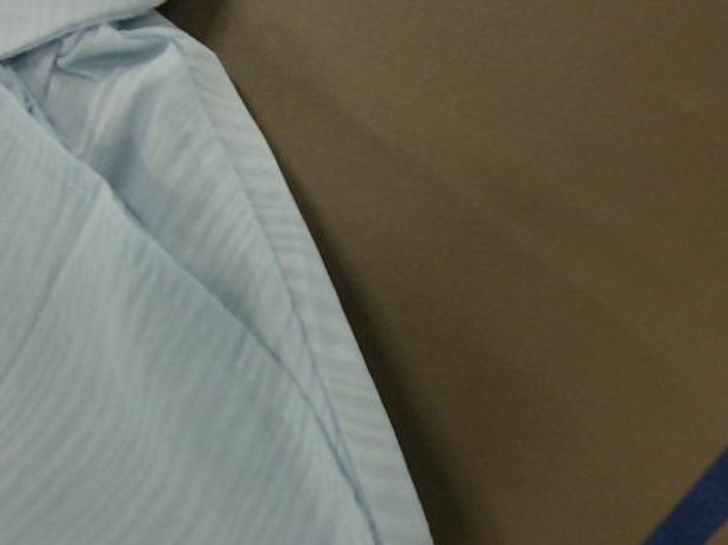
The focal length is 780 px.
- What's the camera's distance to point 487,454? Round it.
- Estimated at 19 cm.
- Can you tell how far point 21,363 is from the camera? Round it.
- Depth: 20 cm.
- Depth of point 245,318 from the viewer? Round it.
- Its depth is about 18 cm.
